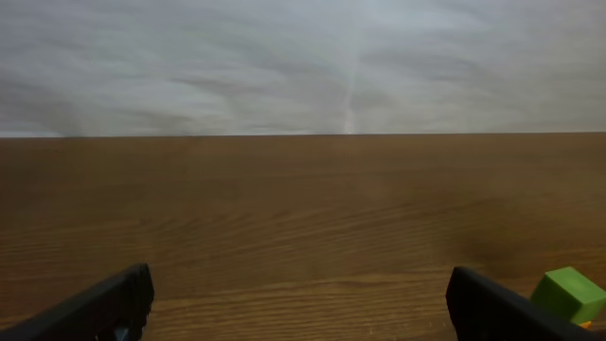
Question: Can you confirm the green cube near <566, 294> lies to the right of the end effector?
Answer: yes

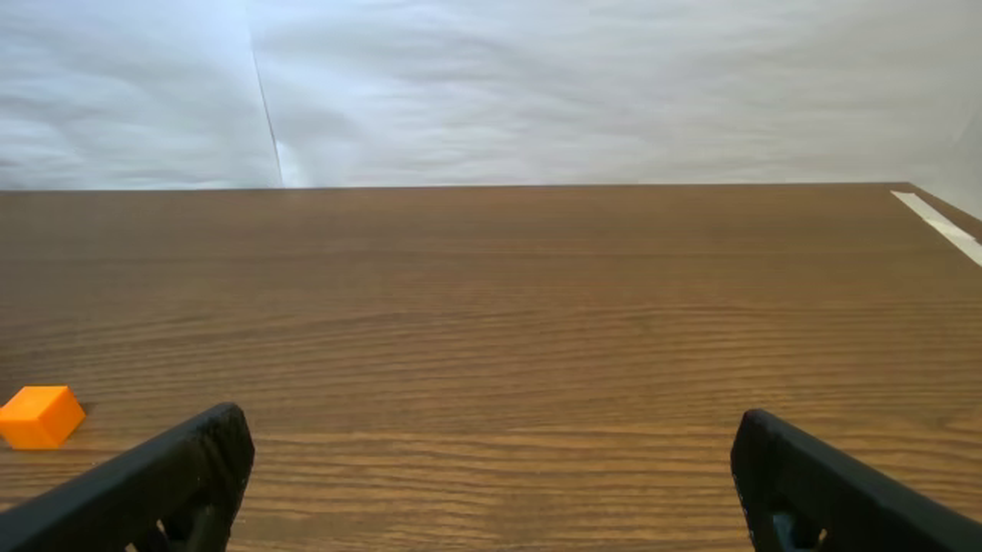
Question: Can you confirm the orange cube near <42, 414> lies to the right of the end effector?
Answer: no

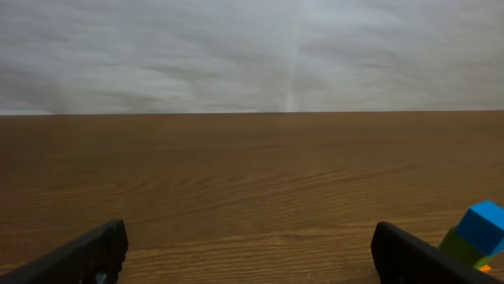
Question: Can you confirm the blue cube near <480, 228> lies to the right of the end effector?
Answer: yes

